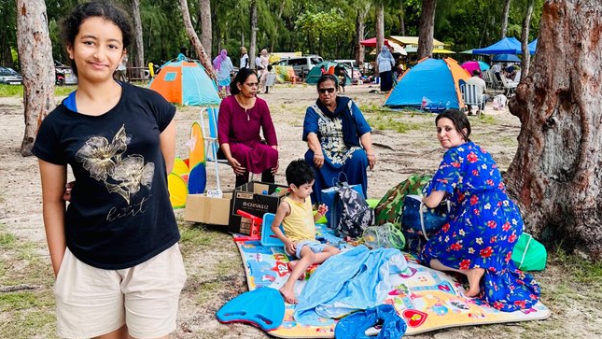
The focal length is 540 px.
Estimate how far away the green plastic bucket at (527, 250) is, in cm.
364.3
